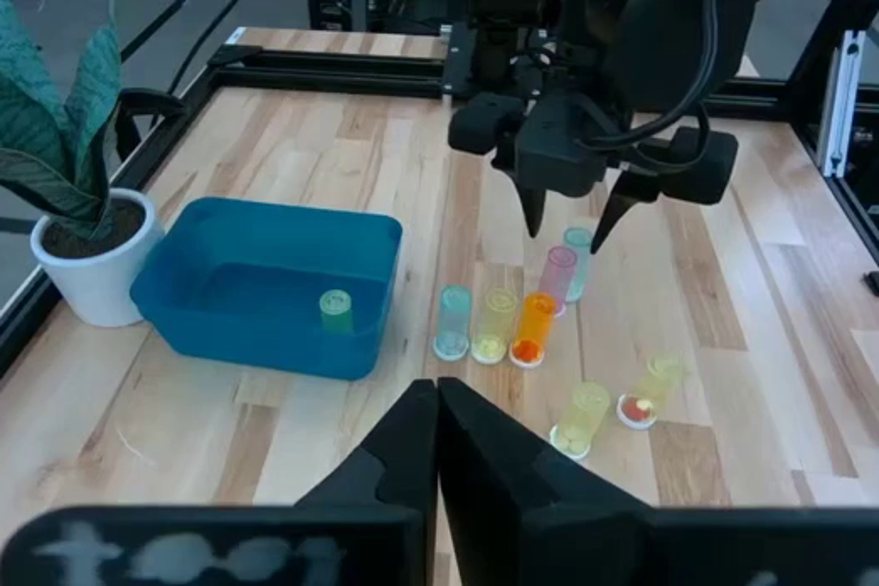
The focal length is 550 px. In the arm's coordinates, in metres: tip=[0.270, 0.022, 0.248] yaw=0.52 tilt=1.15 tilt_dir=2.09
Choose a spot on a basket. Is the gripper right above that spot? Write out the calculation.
Basket: at (278, 287)
Going straight down, the gripper lands: below the image
Gap right in the image: about -0.108 m
Gap up in the image: about 0.289 m
Image right, in the arm's axes = (cos(yaw), sin(yaw)) = (cos(0.52), sin(0.52)) = (0.868, 0.497)
Image up, in the arm's axes = (-sin(yaw), cos(yaw)) = (-0.497, 0.868)
Move = gap right * image right + gap up * image up = -0.108 * (0.868, 0.497) + 0.289 * (-0.497, 0.868) = (-0.237, 0.197) m
New position = tip + move = (0.270, 0.022) + (-0.237, 0.197) = (0.033, 0.219) m
Distance to move = sqrt((-0.237)^2 + 0.197^2) = 0.308 m
Lined up (within 0.02 m)? 0.308 >= 0.02, so no
